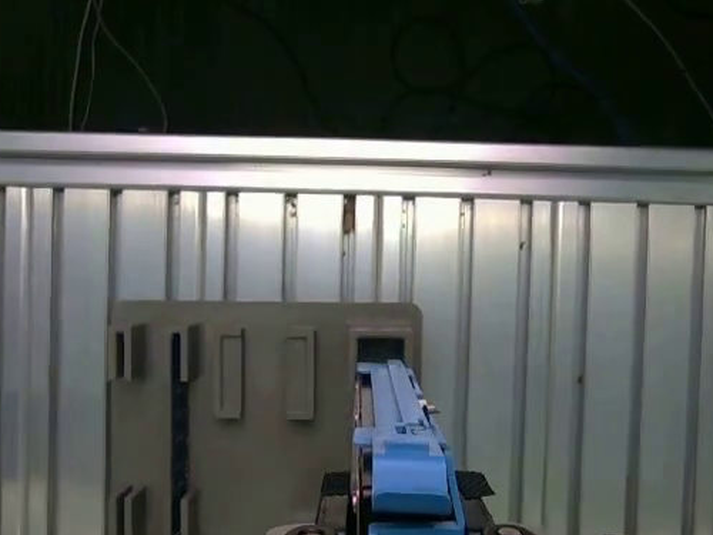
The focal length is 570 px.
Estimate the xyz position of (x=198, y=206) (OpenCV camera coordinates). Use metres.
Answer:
(-0.106, -0.041, 0.385)

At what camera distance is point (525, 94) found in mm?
1190

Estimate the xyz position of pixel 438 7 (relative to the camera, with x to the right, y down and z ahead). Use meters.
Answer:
(0.173, -0.545, 1.194)

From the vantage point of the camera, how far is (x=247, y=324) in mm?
373

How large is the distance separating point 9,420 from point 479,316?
1.078 ft

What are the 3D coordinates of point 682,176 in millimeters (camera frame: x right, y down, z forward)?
(219, -61, 376)

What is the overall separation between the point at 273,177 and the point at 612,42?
108.2cm

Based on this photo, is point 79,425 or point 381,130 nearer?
point 79,425

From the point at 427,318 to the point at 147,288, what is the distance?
0.623 ft

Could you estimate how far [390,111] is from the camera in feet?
3.917

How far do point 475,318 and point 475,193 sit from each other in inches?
3.32

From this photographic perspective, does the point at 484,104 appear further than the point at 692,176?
Yes

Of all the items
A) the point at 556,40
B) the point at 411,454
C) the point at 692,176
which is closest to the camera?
the point at 411,454

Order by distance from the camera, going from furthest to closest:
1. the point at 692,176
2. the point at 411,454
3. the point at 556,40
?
the point at 556,40 > the point at 692,176 > the point at 411,454

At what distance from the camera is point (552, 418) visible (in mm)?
378

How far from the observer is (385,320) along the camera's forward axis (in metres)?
0.372

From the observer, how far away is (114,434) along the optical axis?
0.378 m

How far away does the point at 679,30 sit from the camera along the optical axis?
3.877ft

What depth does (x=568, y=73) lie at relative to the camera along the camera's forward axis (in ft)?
3.898

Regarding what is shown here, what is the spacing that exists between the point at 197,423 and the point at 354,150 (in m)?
0.209

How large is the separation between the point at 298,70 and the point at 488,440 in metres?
1.002

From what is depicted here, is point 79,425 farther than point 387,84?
No

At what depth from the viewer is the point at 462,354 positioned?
0.381 meters
